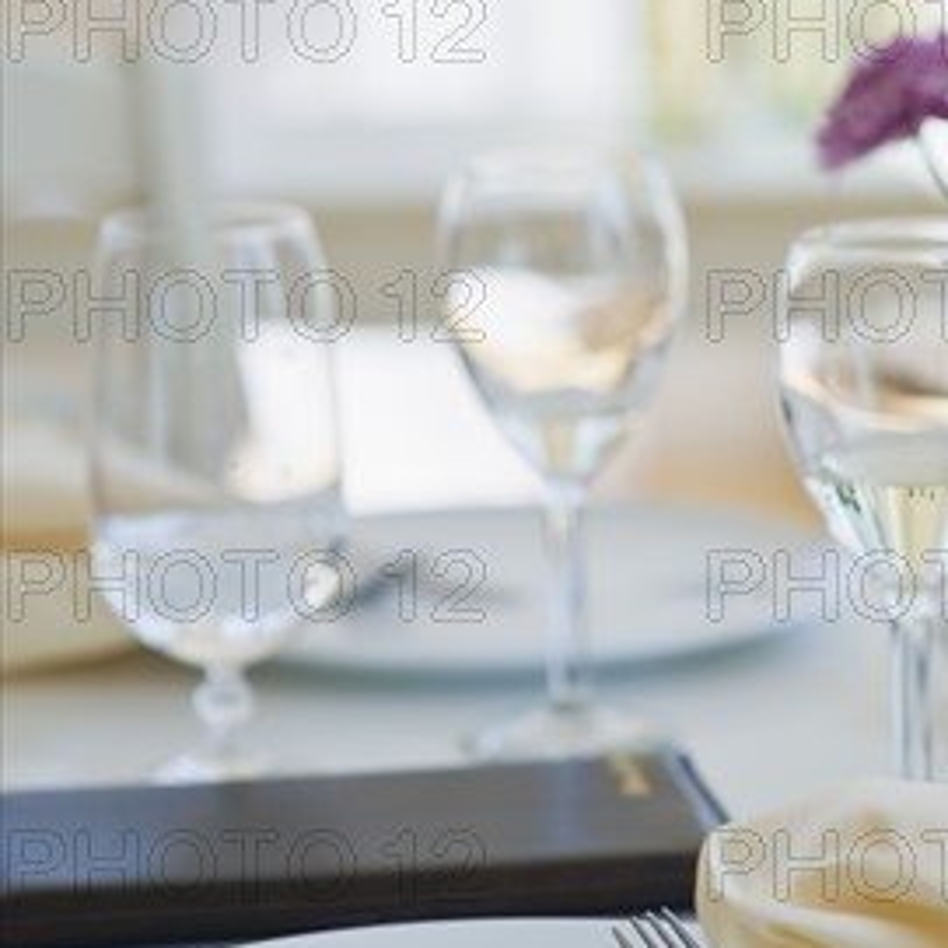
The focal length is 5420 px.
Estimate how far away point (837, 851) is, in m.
1.451
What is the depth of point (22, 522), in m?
1.980
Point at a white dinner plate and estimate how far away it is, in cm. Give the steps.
Pixel: (501, 589)
Edges: (292, 638), (830, 561)
Size in the image = sqrt((830 - 292)^2 + (638 - 561)^2) = 543 px
True size ≈ 19.9 cm
Distance = focal length * true size / size in the image = 5420 * 19.9 / 543 = 198.6 cm
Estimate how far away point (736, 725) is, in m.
1.814
